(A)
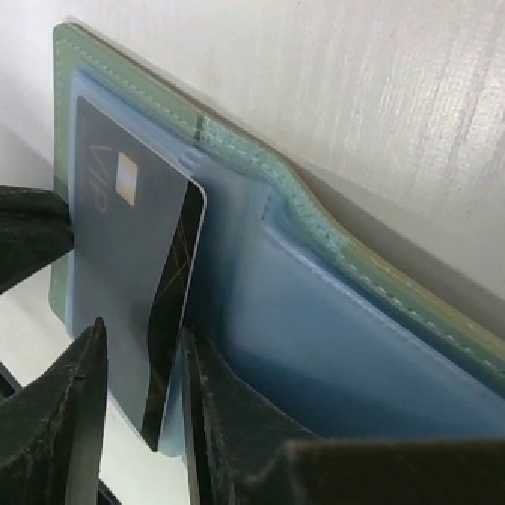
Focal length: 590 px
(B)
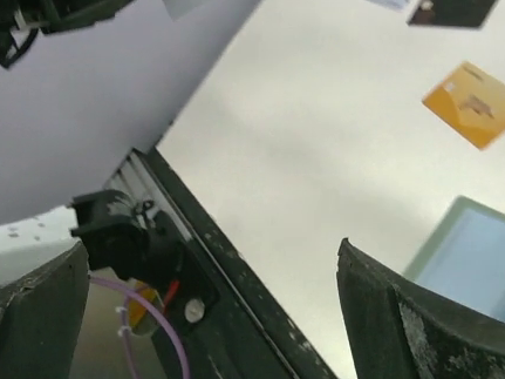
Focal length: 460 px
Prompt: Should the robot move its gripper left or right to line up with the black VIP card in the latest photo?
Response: Right.

